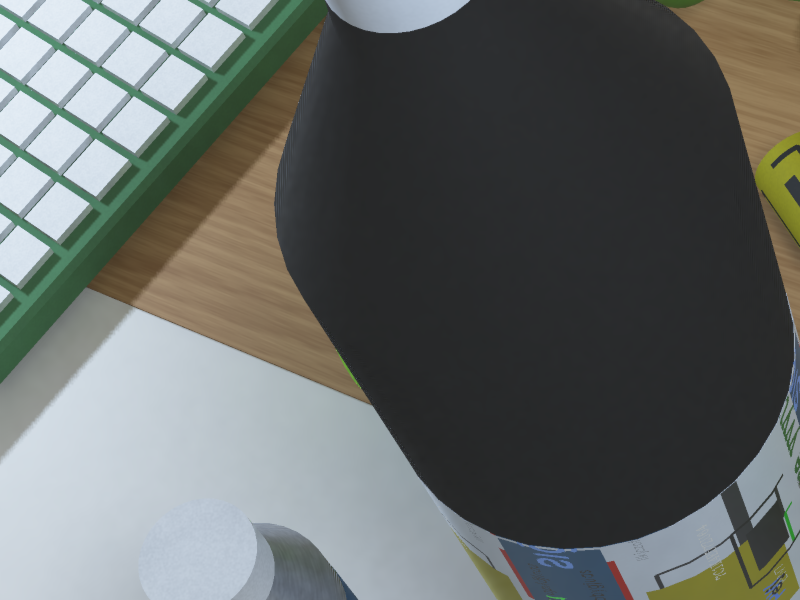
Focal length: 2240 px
In terms of distance to the camera, between the point at (655, 446) and the point at (181, 172) the larger belongs to the point at (181, 172).
Relative to the camera, the point at (202, 142) sits at a depth of 0.728 m.
Relative to the camera, the point at (758, 569) sits at a depth of 0.491 m.
From the lens, the point at (30, 120) is about 0.740 m away.
Straight-line distance, the point at (168, 405) to the point at (109, 214): 0.068 m.
Along the camera's viewing axis, the point at (109, 214) is 0.715 m out.
The point at (168, 405) appears at a camera distance of 0.691 m.
